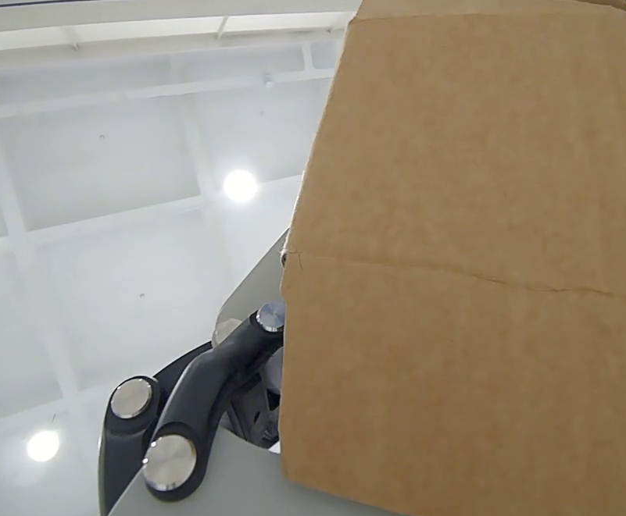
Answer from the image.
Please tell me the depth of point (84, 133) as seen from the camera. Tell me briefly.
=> The depth is 533 centimetres.
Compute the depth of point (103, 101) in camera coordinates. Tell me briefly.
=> The depth is 525 centimetres.
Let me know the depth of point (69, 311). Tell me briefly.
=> 578 centimetres, roughly.
